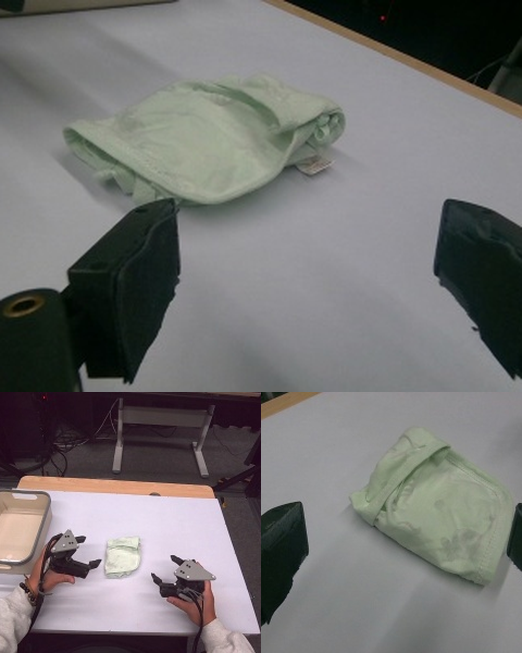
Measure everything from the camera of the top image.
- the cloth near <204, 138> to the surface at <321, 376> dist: 13.3 centimetres
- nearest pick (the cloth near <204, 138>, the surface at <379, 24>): the cloth near <204, 138>
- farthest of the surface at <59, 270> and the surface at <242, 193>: the surface at <242, 193>
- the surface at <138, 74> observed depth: 28.7 centimetres
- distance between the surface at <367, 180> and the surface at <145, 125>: 14.1 centimetres
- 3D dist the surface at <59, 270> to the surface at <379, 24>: 202.0 centimetres
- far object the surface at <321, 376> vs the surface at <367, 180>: the surface at <367, 180>
